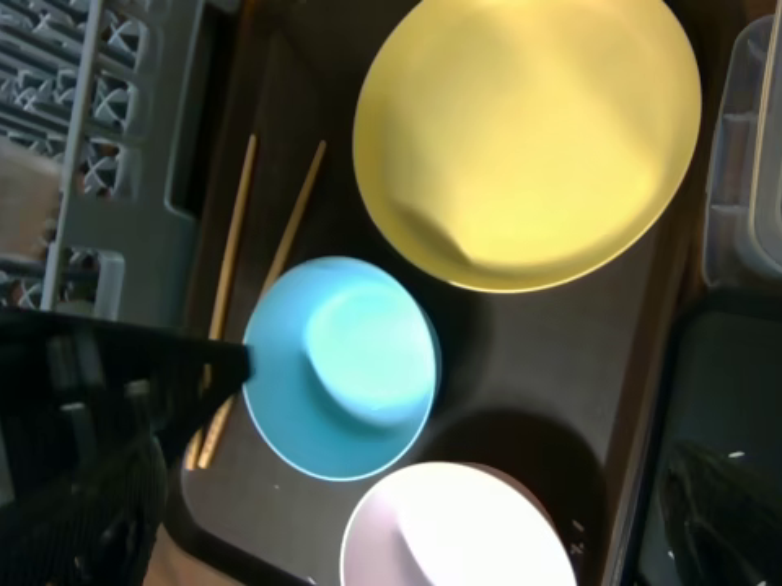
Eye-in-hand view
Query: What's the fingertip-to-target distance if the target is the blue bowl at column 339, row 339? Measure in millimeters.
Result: Around 243 mm, I'd say.
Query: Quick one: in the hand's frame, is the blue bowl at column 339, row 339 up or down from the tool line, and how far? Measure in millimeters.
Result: You'd move 96 mm down.
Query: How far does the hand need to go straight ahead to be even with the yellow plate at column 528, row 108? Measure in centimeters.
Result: About 24.4 cm, forward only.
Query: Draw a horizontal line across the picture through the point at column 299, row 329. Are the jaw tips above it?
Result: No.
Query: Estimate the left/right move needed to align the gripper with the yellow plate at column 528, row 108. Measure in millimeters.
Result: Maybe 68 mm right.
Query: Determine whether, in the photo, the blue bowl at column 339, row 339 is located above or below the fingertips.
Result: The blue bowl at column 339, row 339 appears above the fingertips in the photo.
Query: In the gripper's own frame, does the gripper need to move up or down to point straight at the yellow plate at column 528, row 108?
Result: You'd move up.
